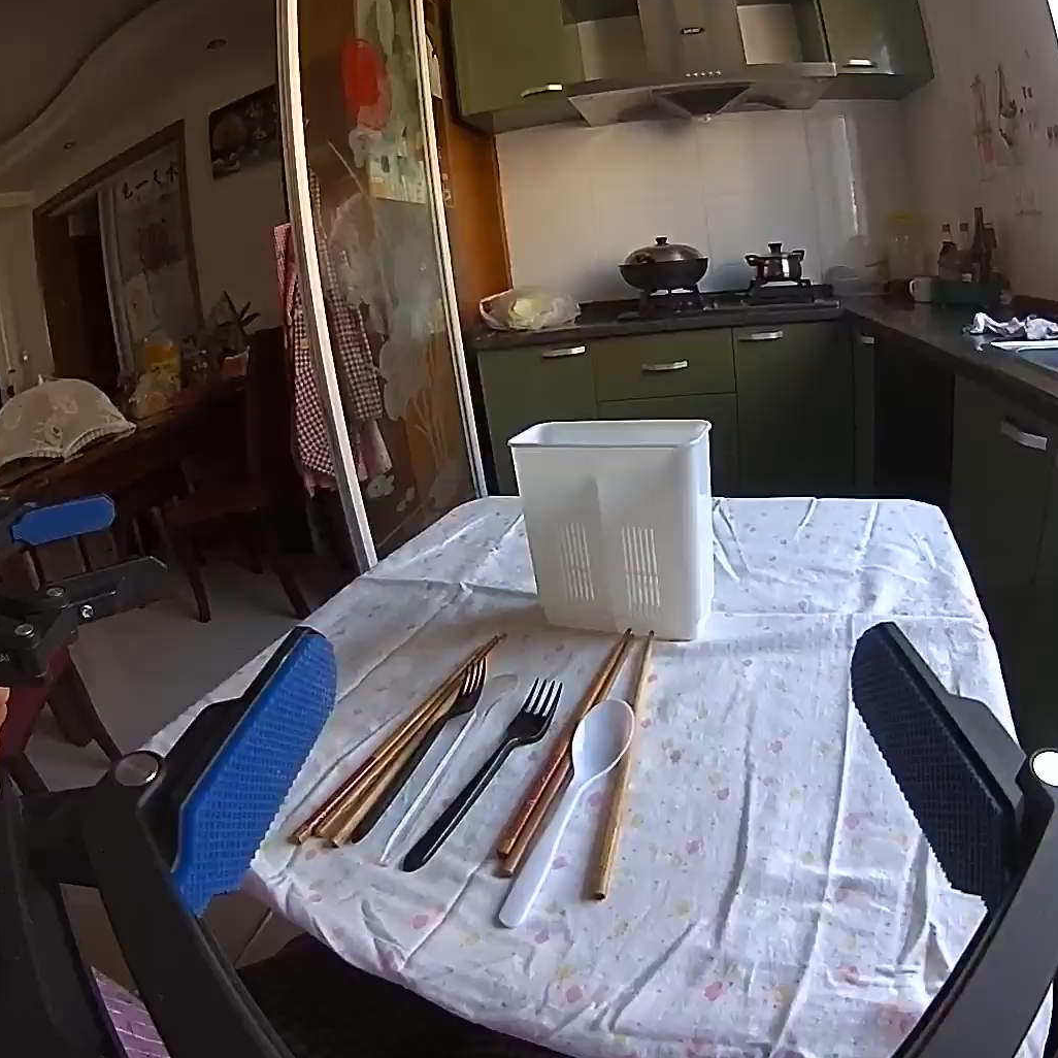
Width across the white slotted utensil holder, please.
A. 142 millimetres
B. 271 millimetres
A. 142 millimetres
From this vantage point, how far off is the small cloth-covered table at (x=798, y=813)?
A. 3003 millimetres
B. 634 millimetres
C. 291 millimetres
D. 1380 millimetres
C. 291 millimetres
Estimate the camera's range to the white spoon.
A. 329 millimetres
B. 116 millimetres
C. 69 millimetres
D. 195 millimetres
A. 329 millimetres
Depth to the wok, please.
A. 4121 millimetres
B. 2132 millimetres
C. 1103 millimetres
B. 2132 millimetres
